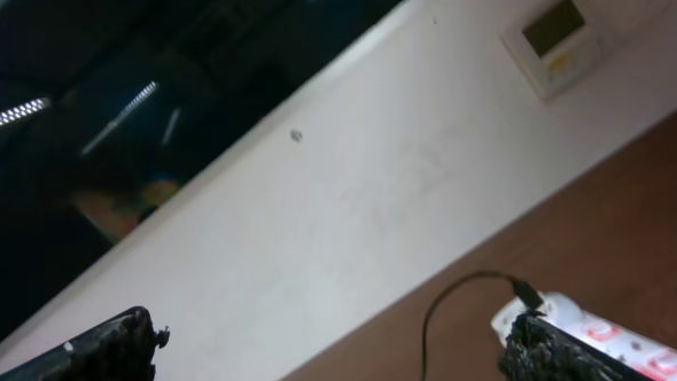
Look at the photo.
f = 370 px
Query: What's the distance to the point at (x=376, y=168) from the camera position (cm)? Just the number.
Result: 61.3
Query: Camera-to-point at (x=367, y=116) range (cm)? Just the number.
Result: 59.9
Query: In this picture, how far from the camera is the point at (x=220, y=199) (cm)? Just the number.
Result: 63.2
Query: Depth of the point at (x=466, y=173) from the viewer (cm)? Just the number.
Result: 60.9
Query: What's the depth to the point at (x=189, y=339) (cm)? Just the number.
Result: 68.0
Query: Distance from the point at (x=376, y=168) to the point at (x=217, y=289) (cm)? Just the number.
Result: 35.5
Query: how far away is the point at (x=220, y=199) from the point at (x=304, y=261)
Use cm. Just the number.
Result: 17.8
